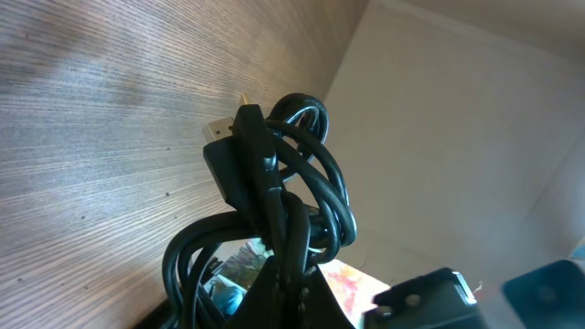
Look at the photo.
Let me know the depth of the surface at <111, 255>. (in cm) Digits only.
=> 29.3
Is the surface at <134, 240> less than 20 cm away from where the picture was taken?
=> No.
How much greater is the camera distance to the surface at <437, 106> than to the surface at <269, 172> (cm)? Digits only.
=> 71.2
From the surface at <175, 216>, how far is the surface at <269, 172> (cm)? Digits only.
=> 31.5
